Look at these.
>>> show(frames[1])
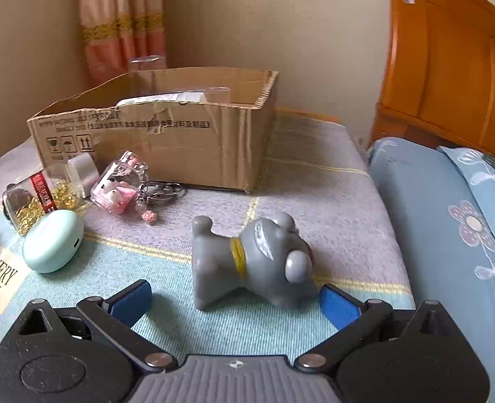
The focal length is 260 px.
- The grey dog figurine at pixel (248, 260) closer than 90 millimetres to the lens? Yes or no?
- No.
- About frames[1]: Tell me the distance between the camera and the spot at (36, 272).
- The depth at the spot at (36, 272) is 144 millimetres.
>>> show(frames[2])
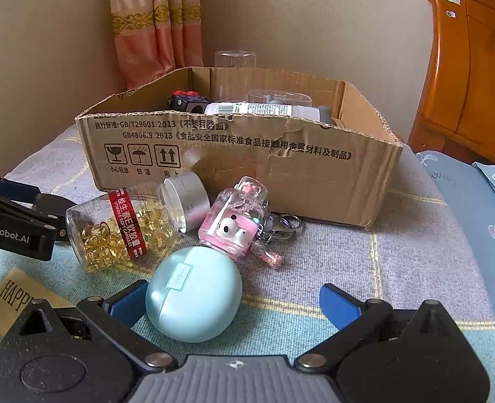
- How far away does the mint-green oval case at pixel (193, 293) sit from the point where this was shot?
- The mint-green oval case at pixel (193, 293) appears at a camera distance of 112 millimetres.
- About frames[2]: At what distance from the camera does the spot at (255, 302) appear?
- The image puts the spot at (255, 302) at a depth of 145 millimetres.
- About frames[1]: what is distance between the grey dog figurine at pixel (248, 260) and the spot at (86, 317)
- Going straight from the grey dog figurine at pixel (248, 260) to the spot at (86, 317) covers 82 millimetres.
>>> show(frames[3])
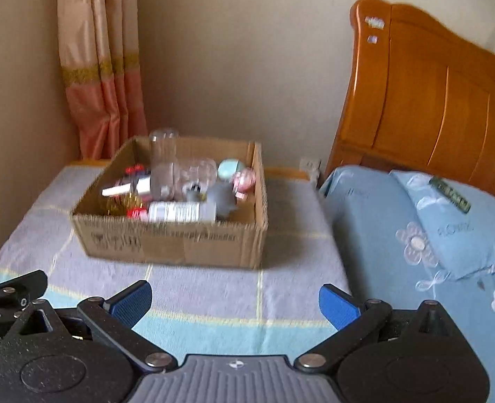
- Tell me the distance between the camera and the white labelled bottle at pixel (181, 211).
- The distance from the camera to the white labelled bottle at pixel (181, 211) is 304 millimetres.
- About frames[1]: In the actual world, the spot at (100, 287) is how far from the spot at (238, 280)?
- Between the spot at (100, 287) and the spot at (238, 280), the distance is 94 millimetres.
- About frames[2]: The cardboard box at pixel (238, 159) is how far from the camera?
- The distance between the lens and the cardboard box at pixel (238, 159) is 176 millimetres.
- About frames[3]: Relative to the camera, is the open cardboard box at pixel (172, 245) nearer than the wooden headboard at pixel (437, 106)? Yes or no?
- Yes.
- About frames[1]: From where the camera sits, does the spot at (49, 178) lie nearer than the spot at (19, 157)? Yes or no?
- Yes.
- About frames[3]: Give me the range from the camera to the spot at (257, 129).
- Relative to the camera, the spot at (257, 129) sits at a depth of 1009 millimetres.
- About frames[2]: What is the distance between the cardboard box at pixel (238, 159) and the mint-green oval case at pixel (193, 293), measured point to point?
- The estimated distance from the mint-green oval case at pixel (193, 293) to the cardboard box at pixel (238, 159) is 97 millimetres.
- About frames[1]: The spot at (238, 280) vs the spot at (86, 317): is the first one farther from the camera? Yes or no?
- Yes.
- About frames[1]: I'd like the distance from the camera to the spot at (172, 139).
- The distance between the lens and the spot at (172, 139) is 201 millimetres.
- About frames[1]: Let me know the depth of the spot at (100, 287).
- In camera coordinates, the spot at (100, 287) has a depth of 144 millimetres.
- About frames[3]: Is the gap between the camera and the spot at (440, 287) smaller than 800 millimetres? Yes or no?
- Yes.
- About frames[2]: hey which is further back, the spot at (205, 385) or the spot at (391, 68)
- Seen from the camera, of the spot at (205, 385) and the spot at (391, 68) the further one is the spot at (391, 68).
